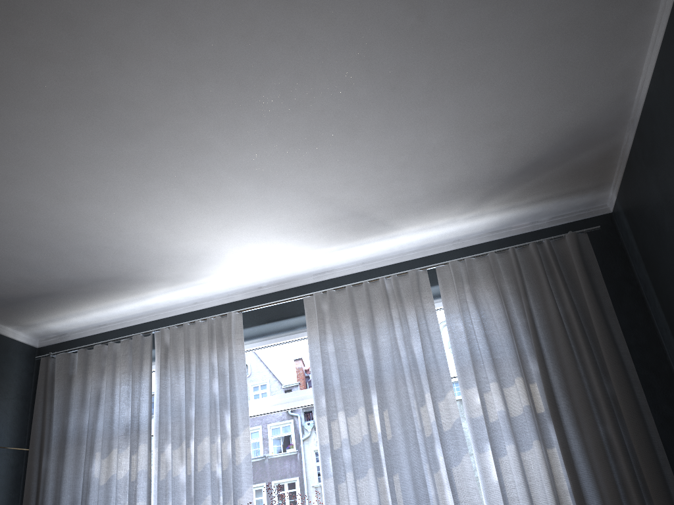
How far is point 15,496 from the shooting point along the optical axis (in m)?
4.03

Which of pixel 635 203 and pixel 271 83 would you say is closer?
pixel 271 83

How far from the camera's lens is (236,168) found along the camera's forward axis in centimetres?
292

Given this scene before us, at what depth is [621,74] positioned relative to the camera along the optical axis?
8.71ft

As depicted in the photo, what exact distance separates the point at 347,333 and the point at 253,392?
0.92 m

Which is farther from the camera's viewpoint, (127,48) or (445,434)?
(445,434)

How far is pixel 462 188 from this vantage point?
3351 millimetres

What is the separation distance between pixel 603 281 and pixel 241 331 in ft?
7.50

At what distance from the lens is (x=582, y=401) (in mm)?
3130

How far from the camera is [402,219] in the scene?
3.59 m

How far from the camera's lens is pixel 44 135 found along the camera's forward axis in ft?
8.34

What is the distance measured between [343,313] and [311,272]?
18.3 inches

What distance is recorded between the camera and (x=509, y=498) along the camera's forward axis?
304 cm

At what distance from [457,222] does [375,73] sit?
1491mm

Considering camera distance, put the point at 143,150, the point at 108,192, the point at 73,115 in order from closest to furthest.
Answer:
the point at 73,115, the point at 143,150, the point at 108,192

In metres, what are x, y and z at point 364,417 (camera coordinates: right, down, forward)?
(0.16, 0.92, 3.47)

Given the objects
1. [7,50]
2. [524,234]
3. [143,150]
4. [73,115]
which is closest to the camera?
[7,50]

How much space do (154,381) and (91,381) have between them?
0.47m

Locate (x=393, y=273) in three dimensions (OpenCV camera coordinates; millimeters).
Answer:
(388, 78, 3978)

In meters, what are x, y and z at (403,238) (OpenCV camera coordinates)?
(0.43, -0.15, 3.80)

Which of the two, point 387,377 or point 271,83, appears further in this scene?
point 387,377

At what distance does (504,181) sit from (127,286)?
252 cm

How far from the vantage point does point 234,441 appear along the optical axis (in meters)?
3.58
